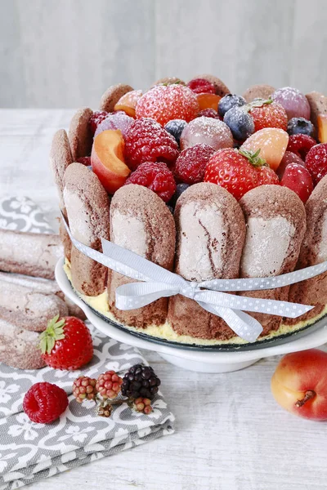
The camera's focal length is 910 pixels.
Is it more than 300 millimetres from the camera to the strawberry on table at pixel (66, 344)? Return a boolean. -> true
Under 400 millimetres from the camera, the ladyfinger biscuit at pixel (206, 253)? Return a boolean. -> false
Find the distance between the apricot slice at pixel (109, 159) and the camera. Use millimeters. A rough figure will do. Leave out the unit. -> 550
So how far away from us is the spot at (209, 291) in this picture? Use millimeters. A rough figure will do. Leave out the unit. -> 521
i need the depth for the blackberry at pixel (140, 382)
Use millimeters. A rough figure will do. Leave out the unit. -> 561
